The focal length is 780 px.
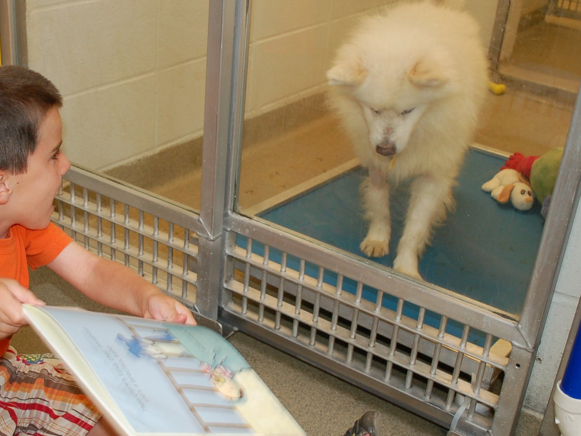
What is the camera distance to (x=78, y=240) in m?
1.88

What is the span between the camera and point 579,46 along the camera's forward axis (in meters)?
1.17

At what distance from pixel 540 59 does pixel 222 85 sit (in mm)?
582

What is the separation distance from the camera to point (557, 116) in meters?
1.24

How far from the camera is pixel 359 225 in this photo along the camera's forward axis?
1.55m

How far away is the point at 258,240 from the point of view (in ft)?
5.22

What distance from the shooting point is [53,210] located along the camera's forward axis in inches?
75.3

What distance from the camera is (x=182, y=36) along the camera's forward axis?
1.62 meters

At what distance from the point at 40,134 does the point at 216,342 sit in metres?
0.38

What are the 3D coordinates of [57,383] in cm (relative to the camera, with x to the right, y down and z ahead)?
(-39, 28, 126)

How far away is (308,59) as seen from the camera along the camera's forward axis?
1.50 m

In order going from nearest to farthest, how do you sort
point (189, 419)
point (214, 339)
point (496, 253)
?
point (189, 419), point (214, 339), point (496, 253)

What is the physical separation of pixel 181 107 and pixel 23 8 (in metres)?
0.45

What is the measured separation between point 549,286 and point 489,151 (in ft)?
0.85

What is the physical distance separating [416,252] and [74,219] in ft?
2.79

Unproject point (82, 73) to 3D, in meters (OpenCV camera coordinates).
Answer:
(-0.49, -0.34, 1.79)

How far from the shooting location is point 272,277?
1.64m

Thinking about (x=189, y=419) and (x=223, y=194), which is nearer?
(x=189, y=419)

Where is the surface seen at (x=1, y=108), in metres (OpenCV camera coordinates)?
(-0.39, -0.15, 1.02)

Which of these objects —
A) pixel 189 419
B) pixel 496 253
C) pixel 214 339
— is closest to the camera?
pixel 189 419

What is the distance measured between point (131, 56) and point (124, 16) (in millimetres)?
87

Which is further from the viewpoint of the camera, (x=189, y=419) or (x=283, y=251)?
(x=283, y=251)

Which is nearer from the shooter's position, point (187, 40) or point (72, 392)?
point (72, 392)
